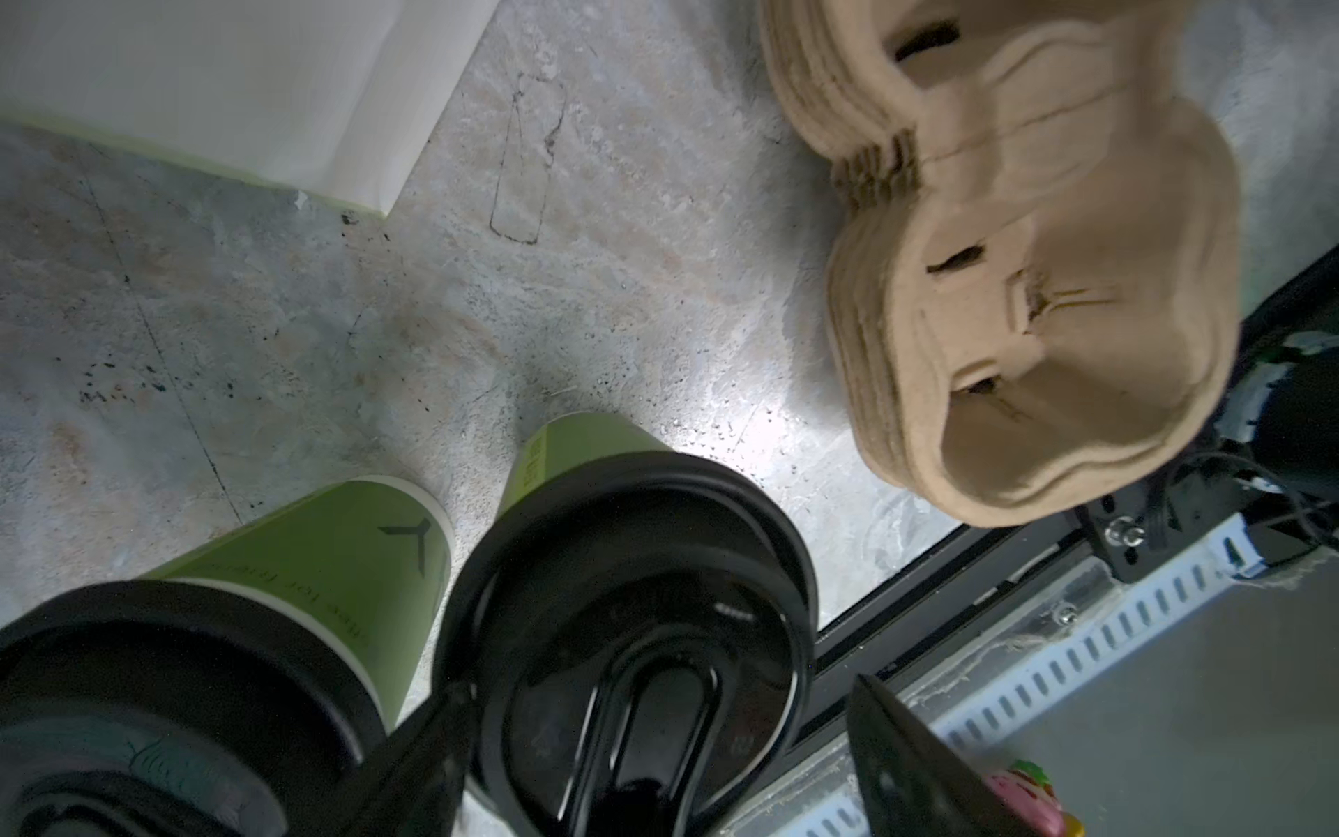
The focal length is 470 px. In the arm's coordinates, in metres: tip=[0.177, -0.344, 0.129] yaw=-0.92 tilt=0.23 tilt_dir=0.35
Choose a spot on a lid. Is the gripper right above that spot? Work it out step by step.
Lid: pixel (630, 637)
Going straight down, the gripper lands at: (655, 702)
Offset right in the picture ≈ -0.005 m
Offset up in the picture ≈ 0.016 m
Picture right, in the arm's axes = (cos(yaw), sin(yaw)) = (cos(-0.92), sin(-0.92)) = (0.606, -0.796)
Picture up, in the arm's axes = (-sin(yaw), cos(yaw)) = (0.796, 0.606)
Move = offset right × picture right + offset up × picture up = -0.005 × (0.606, -0.796) + 0.016 × (0.796, 0.606) = (0.010, 0.014) m
New position = tip + move = (0.177, -0.344) + (0.010, 0.014) = (0.187, -0.330) m
Distance to move = √(0.010² + 0.014²) = 0.017 m
Lined up (within 0.02 m)? 0.017 < 0.02, so yes
